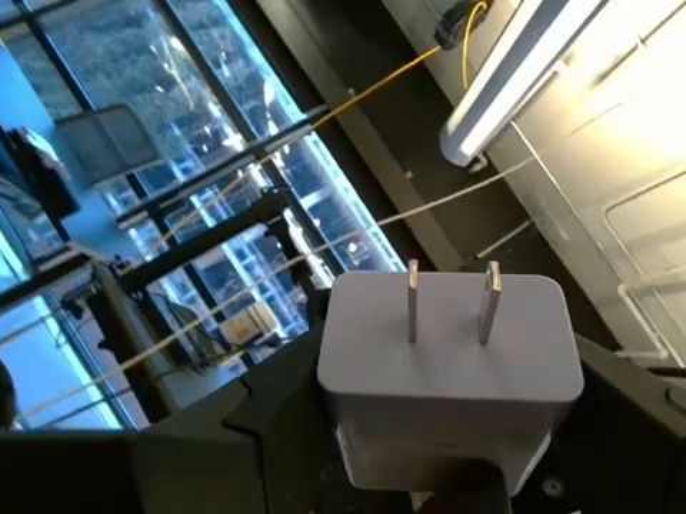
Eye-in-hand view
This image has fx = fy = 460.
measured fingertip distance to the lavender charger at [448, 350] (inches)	1.2
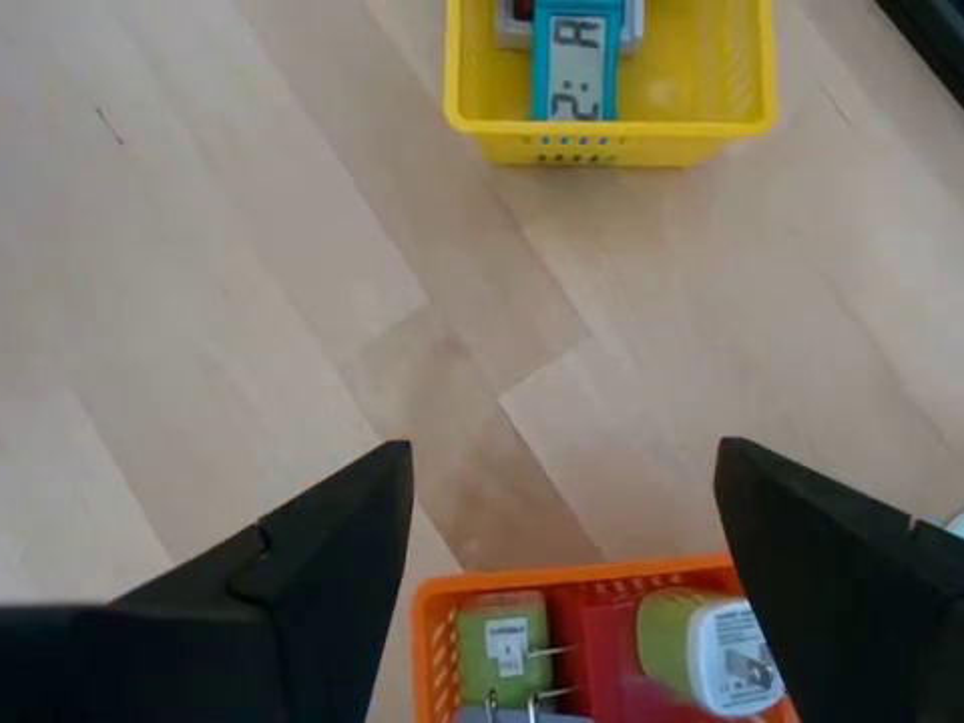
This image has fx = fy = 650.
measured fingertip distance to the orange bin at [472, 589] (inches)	4.0
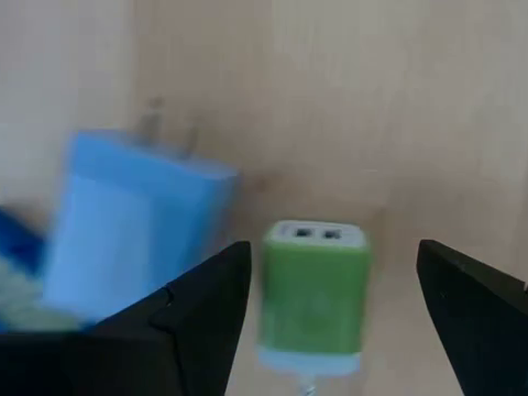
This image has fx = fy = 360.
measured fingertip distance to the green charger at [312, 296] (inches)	0.7
